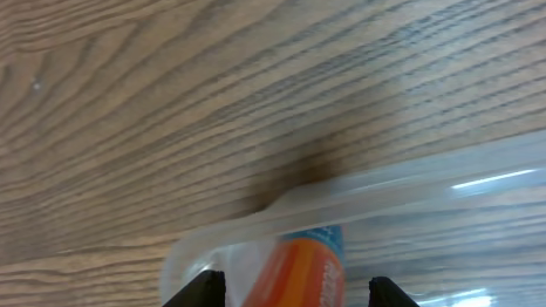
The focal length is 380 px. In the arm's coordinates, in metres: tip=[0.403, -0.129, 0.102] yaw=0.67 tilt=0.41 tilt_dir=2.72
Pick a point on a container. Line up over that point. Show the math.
Container: pixel (512, 225)
Spot straight below the gripper: (290, 291)
Gap right in the image ≈ 0.086 m
Gap up in the image ≈ -0.007 m, after correcting for the viewing angle (in raw pixels, the point is above the landing spot)
Image right, in the arm's axes = (cos(yaw), sin(yaw)) = (cos(0.67), sin(0.67)) = (0.784, 0.621)
Image up, in the arm's axes = (-sin(yaw), cos(yaw)) = (-0.621, 0.784)
Move = gap right × image right + gap up × image up = 0.086 × (0.784, 0.621) + (-0.007) × (-0.621, 0.784) = (0.072, 0.048) m
Target = tip + move = (0.403, -0.129) + (0.072, 0.048) = (0.475, -0.081) m
Distance to move = √(0.072² + 0.048²) = 0.087 m
Lined up already (within 0.02 m)? 0.087 ≥ 0.02, so no
